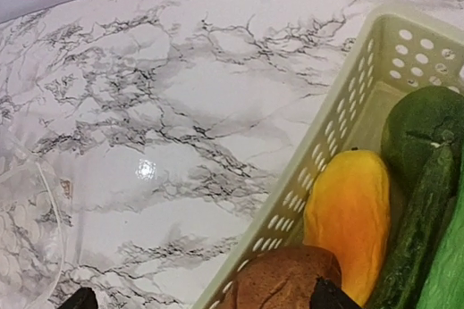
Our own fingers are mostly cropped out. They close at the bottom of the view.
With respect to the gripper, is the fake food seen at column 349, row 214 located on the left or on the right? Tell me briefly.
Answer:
Looks like right.
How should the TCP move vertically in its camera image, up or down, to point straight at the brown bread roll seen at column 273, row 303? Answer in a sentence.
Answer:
Go down to aim at the brown bread roll seen at column 273, row 303.
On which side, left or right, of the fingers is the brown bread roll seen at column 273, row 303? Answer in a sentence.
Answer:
For the brown bread roll seen at column 273, row 303, it's right.
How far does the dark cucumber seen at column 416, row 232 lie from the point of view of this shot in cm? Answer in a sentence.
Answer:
It's 12.7 cm away.
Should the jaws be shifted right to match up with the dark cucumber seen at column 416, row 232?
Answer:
yes
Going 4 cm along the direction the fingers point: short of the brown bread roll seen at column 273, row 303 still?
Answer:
no
